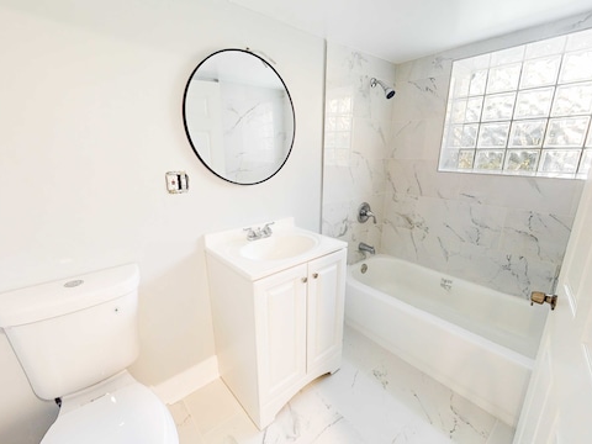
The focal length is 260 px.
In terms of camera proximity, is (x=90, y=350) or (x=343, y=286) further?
(x=343, y=286)

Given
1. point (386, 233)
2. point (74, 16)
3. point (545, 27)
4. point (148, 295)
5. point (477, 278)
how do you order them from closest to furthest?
point (74, 16), point (148, 295), point (545, 27), point (477, 278), point (386, 233)

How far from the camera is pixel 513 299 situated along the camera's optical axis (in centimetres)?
185

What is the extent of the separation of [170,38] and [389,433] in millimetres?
2096

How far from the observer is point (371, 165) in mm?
2296

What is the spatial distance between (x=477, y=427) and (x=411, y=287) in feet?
3.76

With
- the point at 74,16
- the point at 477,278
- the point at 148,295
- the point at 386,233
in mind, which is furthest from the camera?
the point at 386,233

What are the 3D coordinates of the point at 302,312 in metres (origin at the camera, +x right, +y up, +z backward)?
(0.03, -0.46, -1.34)

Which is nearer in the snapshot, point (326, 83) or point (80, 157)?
point (80, 157)

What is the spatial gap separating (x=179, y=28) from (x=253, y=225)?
1.01 meters

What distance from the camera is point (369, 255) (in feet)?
8.06

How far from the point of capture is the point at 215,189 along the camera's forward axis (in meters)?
1.41

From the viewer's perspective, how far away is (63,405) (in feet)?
3.26

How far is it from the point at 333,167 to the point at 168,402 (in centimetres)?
180

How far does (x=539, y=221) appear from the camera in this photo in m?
1.71

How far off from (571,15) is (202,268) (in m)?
2.45

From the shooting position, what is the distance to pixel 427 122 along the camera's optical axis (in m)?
2.10

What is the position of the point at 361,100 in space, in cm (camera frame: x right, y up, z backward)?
(51, 94, -204)

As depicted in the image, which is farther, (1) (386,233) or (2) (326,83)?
(1) (386,233)

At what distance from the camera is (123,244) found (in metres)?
1.19

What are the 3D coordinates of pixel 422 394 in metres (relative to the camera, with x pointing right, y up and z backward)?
(0.71, -0.97, -1.50)

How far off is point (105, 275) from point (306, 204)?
1220mm

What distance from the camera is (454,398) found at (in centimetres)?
147
